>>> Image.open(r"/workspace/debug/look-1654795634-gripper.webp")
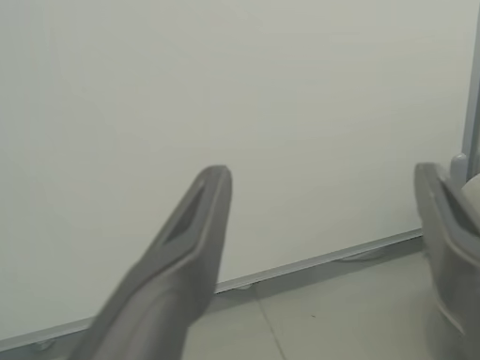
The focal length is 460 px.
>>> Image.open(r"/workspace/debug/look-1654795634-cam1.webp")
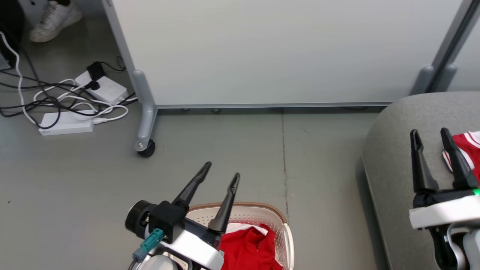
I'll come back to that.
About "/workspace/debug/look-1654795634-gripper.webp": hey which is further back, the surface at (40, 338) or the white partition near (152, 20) The surface at (40, 338), it's more distant.
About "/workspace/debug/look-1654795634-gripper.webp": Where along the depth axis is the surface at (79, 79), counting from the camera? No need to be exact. About 63 cm.
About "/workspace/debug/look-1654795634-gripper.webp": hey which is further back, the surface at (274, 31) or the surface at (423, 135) The surface at (423, 135) is the more distant one.
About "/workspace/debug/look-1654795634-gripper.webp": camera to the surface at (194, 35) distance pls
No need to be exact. That's 64 cm.
